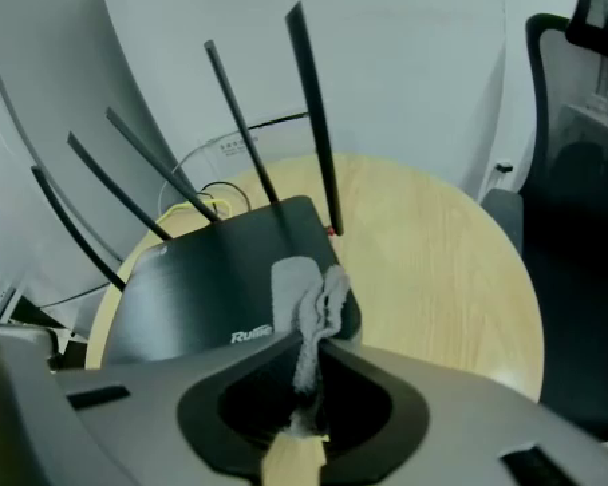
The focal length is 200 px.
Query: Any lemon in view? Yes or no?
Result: No.
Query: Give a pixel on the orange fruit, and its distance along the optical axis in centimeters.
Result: No orange fruit visible.
